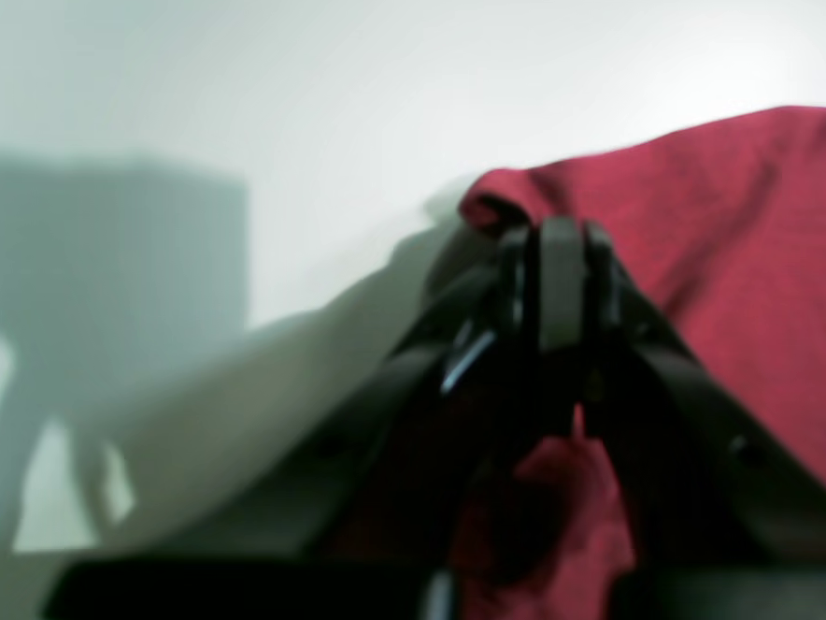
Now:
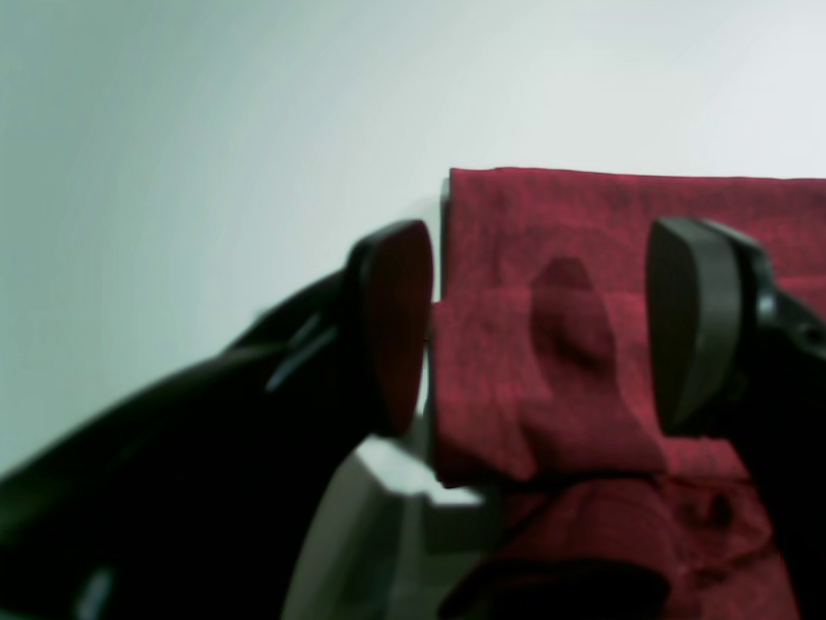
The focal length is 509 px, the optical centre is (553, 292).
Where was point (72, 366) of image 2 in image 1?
out of view
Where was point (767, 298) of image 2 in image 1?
on the gripper
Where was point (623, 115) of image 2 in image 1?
out of view
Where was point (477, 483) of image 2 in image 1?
out of view
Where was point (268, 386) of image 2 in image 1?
on the gripper
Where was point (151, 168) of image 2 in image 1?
out of view
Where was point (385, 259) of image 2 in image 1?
on the gripper
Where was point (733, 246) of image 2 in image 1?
on the gripper
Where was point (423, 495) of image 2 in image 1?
out of view
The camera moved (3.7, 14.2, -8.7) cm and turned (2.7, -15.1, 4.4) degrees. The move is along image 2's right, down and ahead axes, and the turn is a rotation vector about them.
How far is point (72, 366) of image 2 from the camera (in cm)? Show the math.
Match in image 1: out of view, so can't triangulate
Depth by eye ≈ 14.1 cm
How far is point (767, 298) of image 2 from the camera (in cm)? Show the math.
Match in image 1: it moves with the camera, so can't triangulate
Depth by eye ≈ 7.8 cm
